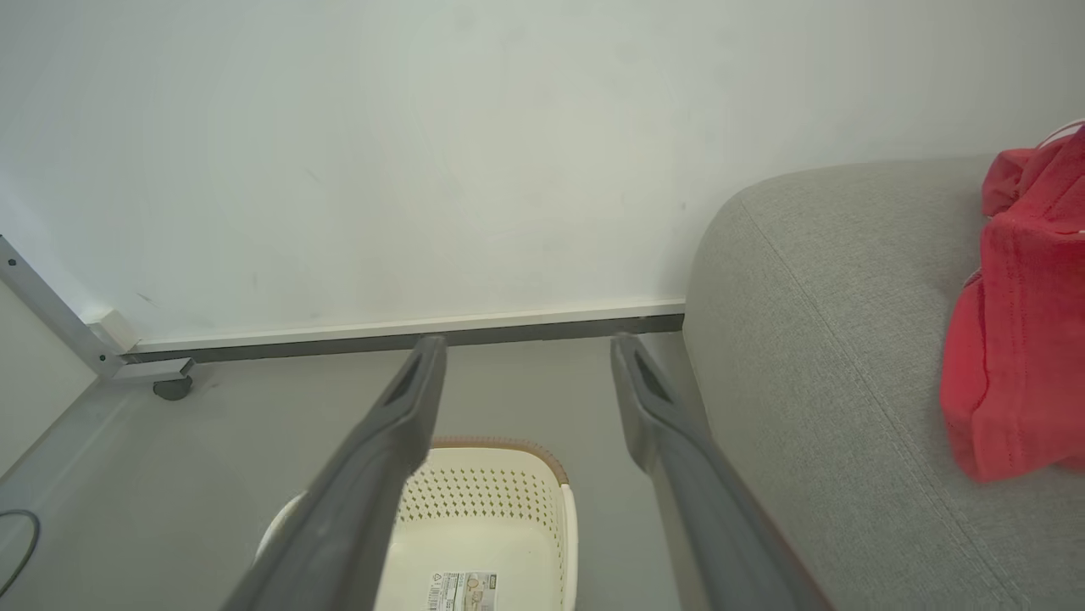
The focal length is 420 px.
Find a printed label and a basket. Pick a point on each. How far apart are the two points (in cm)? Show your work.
Printed label: at (461, 591), depth: about 49.9 cm
Basket: at (484, 533), depth: about 54.1 cm
Gap in the image plane: about 5.7 cm
Depth gap = 54.1 - 49.9 = 4.2 cm
Total distance = sqrt(gap in the image plane^2 + depth gap^2) = sqrt(5.7^2 + 4.2^2) = 7.1 cm
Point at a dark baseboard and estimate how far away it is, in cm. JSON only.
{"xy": [664, 323], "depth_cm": 75.5}
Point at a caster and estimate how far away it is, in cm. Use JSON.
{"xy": [171, 389], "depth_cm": 79.2}
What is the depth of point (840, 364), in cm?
28.2
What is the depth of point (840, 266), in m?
0.329
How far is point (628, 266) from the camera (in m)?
0.692
